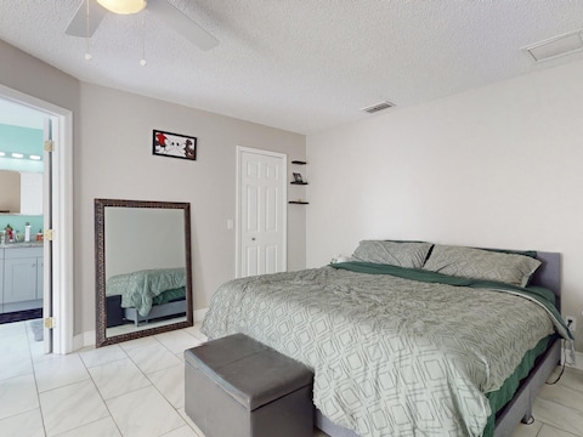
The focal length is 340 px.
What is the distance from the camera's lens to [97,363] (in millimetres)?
2891

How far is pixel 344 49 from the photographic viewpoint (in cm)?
249

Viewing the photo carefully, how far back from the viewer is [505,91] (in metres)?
2.97

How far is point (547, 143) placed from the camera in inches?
107

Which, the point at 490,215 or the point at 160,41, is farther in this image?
the point at 490,215

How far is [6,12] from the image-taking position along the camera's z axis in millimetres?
2197

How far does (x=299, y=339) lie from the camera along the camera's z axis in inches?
73.3

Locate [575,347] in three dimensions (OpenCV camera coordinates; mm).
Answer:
(2304, 1050, 2591)

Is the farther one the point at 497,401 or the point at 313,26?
the point at 313,26

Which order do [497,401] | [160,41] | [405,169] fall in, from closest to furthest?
[497,401] → [160,41] → [405,169]

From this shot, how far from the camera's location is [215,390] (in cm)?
178

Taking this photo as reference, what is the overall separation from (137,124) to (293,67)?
1784mm

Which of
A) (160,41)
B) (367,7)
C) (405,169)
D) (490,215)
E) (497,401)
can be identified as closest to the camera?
(497,401)

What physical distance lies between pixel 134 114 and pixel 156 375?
250 centimetres

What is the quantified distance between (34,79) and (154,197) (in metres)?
1.38

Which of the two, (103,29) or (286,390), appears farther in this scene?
(103,29)

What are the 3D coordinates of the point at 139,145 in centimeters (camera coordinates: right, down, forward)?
(-156, -76, 359)

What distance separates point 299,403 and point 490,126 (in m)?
2.93

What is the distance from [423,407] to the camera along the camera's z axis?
130 centimetres

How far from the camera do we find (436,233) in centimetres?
350

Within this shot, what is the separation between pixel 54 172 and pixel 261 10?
237cm

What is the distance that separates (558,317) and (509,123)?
1.75m

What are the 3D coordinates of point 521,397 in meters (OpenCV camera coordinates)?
(1.25, 0.97, 1.75)
